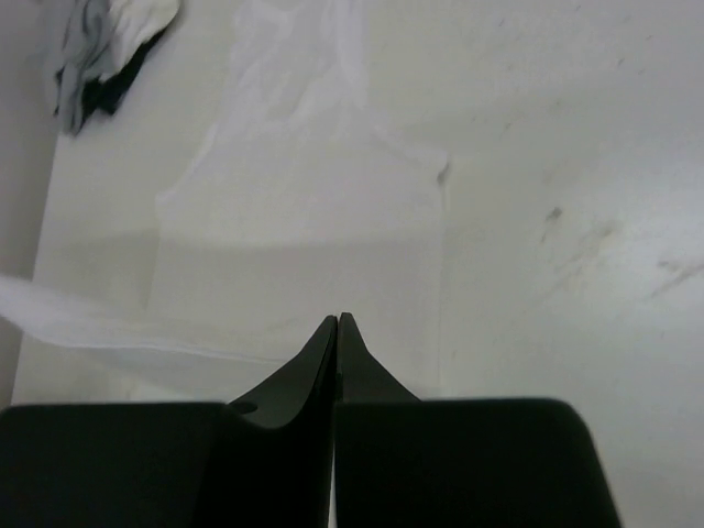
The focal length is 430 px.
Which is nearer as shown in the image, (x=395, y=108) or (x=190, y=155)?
(x=395, y=108)

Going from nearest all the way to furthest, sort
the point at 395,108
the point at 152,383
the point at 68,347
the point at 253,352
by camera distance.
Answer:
the point at 395,108, the point at 253,352, the point at 152,383, the point at 68,347

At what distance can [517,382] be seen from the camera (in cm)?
27.8

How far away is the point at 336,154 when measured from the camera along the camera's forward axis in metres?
0.385

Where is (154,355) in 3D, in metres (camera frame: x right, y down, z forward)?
(-0.216, 0.095, 0.465)

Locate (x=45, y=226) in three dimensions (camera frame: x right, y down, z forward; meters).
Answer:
(-0.471, -0.064, 0.654)

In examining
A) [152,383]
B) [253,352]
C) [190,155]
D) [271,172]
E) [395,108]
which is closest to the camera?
[395,108]

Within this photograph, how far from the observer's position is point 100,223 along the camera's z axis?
57.0cm

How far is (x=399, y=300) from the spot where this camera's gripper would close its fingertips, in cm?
18.5

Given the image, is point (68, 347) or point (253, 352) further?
point (68, 347)

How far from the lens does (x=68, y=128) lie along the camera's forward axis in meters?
0.634

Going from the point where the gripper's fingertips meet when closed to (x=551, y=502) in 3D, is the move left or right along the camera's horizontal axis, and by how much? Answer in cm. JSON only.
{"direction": "right", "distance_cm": 1.8}

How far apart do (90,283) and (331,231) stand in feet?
1.231

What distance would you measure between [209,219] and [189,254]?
4.4 cm

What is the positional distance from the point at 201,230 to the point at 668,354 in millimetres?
415

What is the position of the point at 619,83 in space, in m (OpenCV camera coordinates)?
(0.172, -0.120, 0.277)

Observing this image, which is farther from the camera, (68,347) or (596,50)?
(68,347)

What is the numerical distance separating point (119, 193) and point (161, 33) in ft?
0.732

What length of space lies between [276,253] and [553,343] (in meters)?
0.244

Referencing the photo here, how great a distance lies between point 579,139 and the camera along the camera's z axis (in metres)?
0.284

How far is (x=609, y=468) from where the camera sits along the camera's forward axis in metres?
0.245

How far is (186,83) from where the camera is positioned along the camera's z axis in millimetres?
525

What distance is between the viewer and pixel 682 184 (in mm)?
250

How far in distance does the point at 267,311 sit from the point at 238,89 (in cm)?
25.2

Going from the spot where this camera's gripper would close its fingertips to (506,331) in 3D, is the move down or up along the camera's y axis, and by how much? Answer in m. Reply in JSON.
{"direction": "down", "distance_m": 0.023}

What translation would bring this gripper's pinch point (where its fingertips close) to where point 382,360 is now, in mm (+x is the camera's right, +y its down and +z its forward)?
(26, 51, 179)

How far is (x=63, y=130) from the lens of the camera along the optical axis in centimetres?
63.1
